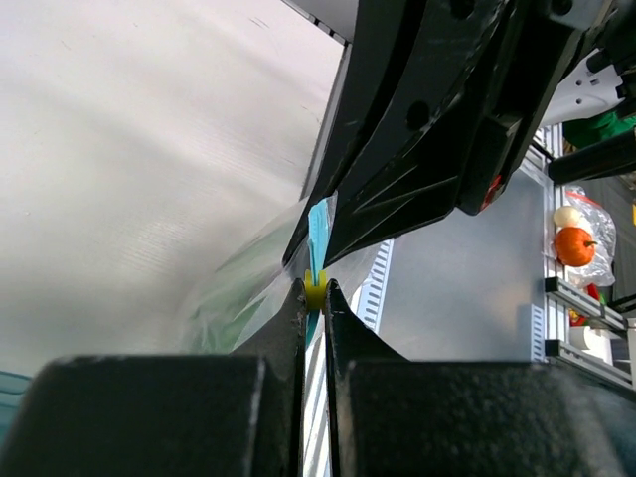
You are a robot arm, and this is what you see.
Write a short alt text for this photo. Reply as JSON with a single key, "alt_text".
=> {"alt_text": "Wrist-camera view of dark gripper fingers at a clear plastic bag, with another black gripper close by above a pale surface."}
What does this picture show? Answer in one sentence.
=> Seen from a wrist camera, dark gripper fingers meet at a blue and yellow piece by a clear plastic bag, with another black gripper beside it and a bag holding a small orange pumpkin-like object off to the right.
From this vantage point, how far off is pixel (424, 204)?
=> Around 17.3 cm
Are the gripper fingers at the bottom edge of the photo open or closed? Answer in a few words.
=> Closed, or nearly so
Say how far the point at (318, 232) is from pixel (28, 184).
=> Around 33.7 cm
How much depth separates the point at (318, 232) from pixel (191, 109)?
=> Around 30.9 cm
